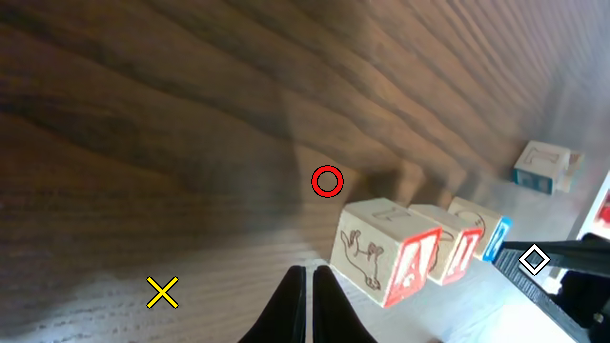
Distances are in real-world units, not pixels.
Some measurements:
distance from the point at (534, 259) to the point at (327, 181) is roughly 17.7 centimetres
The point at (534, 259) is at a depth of 20.4 centimetres.
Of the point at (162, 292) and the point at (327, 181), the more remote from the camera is the point at (327, 181).
